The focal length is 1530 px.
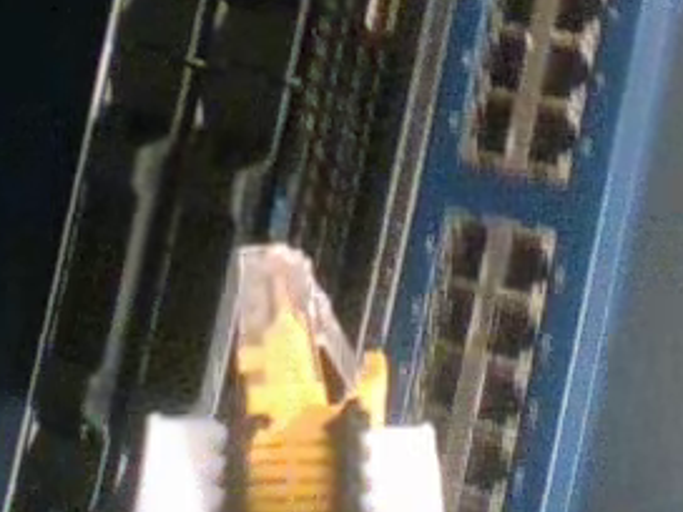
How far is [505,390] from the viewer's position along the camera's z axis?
0.326 m

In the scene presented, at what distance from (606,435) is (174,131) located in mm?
120

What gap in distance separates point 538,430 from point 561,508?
0.80 inches

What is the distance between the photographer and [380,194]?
0.330 metres

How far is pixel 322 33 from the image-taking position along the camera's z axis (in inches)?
13.35

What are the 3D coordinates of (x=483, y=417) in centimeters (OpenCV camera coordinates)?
(3.0, 3.4, 32.9)

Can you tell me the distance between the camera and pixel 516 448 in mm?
325

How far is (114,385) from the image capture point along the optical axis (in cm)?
35.9

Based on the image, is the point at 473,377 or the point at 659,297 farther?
the point at 659,297

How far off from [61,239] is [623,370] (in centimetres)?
13.8

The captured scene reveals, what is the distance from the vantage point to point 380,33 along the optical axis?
0.333 m

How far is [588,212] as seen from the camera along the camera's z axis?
1.045ft

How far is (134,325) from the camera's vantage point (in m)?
0.356

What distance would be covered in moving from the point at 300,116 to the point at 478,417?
0.250 feet

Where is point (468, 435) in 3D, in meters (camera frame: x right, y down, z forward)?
(0.027, 0.038, 0.330)

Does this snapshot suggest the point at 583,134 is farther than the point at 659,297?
No

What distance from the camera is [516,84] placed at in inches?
12.86

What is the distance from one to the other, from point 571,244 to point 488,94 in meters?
0.037

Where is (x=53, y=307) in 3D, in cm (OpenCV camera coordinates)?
(-7.0, 1.2, 37.1)

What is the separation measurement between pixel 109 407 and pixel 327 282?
0.064 meters
